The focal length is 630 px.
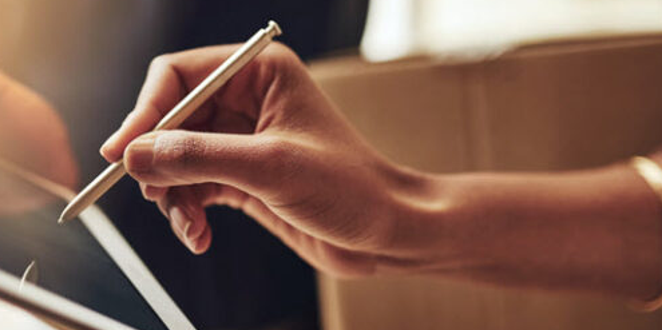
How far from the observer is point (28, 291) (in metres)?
0.23

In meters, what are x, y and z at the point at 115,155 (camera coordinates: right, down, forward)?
(-0.11, 0.00, 0.32)

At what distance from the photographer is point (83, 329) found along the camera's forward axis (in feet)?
0.76

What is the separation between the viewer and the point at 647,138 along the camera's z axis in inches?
22.8

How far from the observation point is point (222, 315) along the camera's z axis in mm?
600

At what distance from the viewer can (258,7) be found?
57 cm

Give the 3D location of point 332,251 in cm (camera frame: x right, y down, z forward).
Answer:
(0, 6, 43)

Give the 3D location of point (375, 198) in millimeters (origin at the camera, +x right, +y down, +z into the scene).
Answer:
(27, 20, 386)

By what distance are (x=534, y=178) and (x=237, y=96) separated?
0.77ft

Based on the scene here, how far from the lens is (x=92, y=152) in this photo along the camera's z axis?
414mm

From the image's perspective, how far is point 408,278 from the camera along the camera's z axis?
0.53 meters

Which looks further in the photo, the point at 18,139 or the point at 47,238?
the point at 18,139

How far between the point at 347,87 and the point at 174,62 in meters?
0.18

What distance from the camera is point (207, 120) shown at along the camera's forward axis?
393 millimetres

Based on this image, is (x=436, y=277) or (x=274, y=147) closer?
(x=274, y=147)

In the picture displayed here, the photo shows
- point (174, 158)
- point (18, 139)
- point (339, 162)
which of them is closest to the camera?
point (174, 158)

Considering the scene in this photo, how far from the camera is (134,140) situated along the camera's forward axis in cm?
30

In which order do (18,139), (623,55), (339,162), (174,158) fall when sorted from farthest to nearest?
(623,55) > (18,139) > (339,162) > (174,158)

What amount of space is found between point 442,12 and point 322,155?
0.95 meters

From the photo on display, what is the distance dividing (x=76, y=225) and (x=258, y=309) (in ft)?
0.96

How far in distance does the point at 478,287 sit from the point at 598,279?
0.10 metres

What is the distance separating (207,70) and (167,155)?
0.29 ft

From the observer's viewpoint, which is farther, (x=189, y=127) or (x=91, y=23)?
(x=91, y=23)
